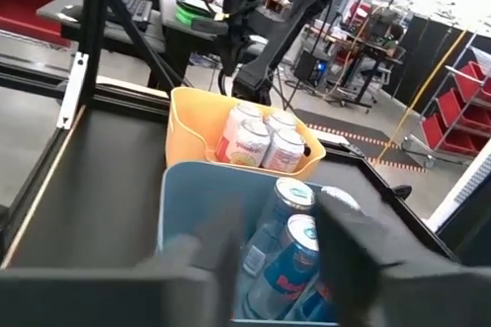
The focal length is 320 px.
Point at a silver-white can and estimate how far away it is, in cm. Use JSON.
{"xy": [245, 148], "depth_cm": 52.9}
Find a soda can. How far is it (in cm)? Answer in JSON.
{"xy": [245, 111], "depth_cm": 58.2}
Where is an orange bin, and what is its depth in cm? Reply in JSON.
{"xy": [202, 108], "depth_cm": 60.2}
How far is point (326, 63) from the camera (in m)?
4.97
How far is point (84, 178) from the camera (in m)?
0.49
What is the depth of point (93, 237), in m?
0.40
